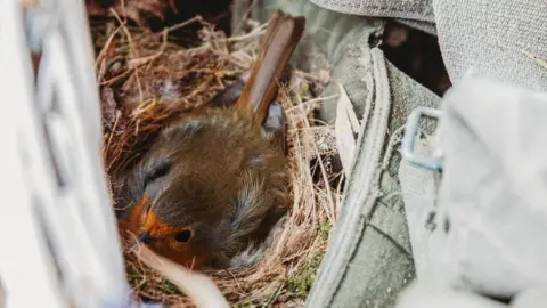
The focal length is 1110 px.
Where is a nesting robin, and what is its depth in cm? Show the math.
Location: (219, 169)
Opposite edges: (166, 256), (303, 18)
Span in the image = sqrt((303 - 166)^2 + (256 - 18)^2) = 275 px
Real span: about 12.0 cm
Distance = focal length * real span / span in the image = 1110 * 12.0 / 275 = 48.4 cm
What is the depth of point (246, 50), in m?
0.542
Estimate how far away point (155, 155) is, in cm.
49.0
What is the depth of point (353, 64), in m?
0.482
